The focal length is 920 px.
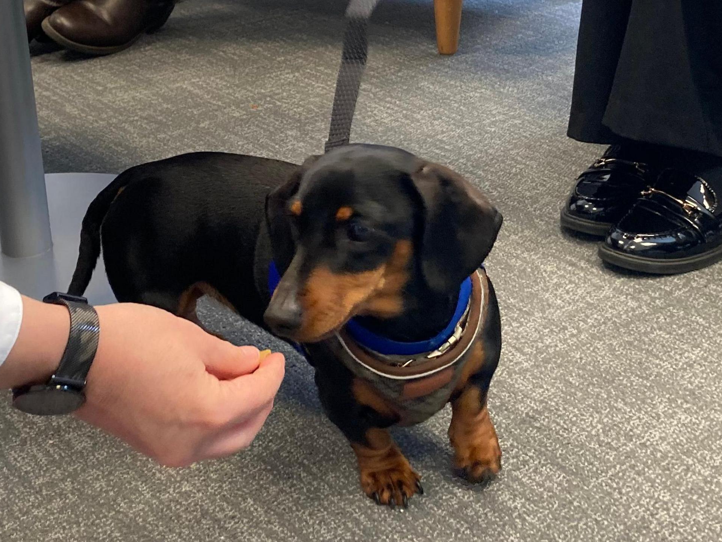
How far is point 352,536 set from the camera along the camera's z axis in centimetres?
88

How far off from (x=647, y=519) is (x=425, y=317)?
30 cm

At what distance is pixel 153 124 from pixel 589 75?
89cm

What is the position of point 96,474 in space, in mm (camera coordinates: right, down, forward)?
(-276, 213, 964)

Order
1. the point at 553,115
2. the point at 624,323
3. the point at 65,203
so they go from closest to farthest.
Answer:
the point at 624,323 → the point at 65,203 → the point at 553,115

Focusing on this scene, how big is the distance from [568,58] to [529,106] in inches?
13.9

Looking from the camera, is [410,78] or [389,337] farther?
[410,78]

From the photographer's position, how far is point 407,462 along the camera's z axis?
94 centimetres

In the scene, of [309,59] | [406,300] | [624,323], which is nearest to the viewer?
[406,300]

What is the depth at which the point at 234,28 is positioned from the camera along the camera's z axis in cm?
244

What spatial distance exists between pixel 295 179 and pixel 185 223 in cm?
23

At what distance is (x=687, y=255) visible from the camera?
1295 mm

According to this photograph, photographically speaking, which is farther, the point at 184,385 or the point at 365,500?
the point at 365,500

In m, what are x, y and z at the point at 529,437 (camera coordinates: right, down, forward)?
(0.18, 0.18, 0.99)

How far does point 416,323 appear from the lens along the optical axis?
840 mm

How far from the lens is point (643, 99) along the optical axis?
4.24 ft

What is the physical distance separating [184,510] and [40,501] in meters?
0.15

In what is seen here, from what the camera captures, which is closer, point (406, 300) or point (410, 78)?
point (406, 300)

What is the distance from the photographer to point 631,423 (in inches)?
39.7

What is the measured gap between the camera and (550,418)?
102cm

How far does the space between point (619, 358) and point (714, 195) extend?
0.37 m

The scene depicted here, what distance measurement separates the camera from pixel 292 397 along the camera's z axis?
1082mm

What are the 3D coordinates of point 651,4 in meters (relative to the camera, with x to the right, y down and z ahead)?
(0.40, -0.37, 1.25)
